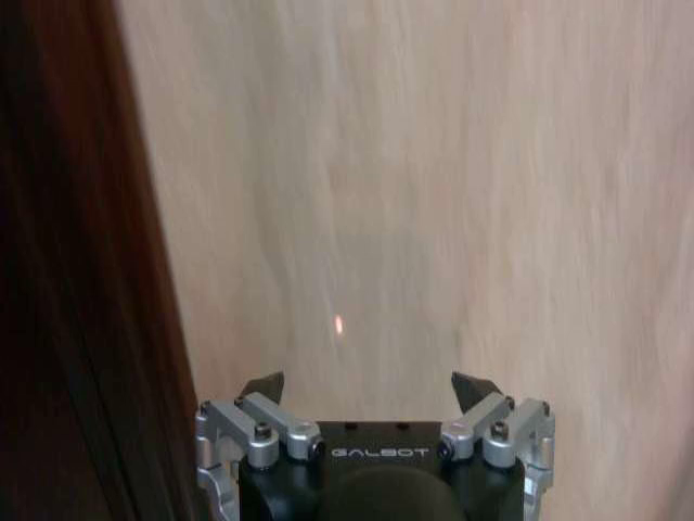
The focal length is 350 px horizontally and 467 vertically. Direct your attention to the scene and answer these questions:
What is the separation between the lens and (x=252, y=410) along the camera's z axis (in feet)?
0.479

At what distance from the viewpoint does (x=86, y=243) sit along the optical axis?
0.880 ft

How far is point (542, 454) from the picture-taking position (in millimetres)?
151

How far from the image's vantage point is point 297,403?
308 millimetres
